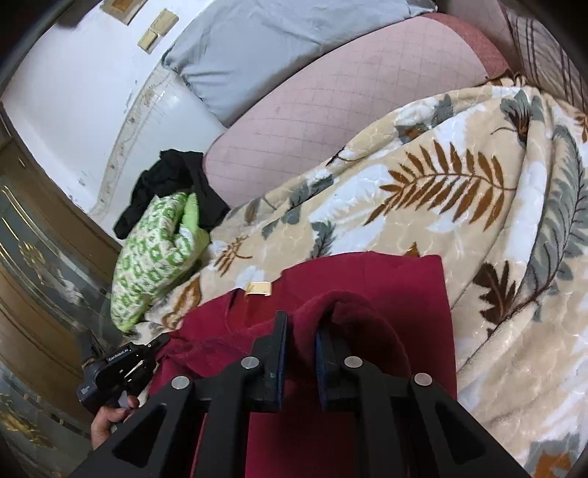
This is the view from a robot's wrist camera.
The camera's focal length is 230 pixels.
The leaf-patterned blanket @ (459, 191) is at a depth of 179 mm.
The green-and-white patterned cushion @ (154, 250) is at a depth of 447 mm.
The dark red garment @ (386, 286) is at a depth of 169 mm.
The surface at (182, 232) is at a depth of 483 mm.
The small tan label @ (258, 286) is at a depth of 291 mm.
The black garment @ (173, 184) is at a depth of 530 mm.
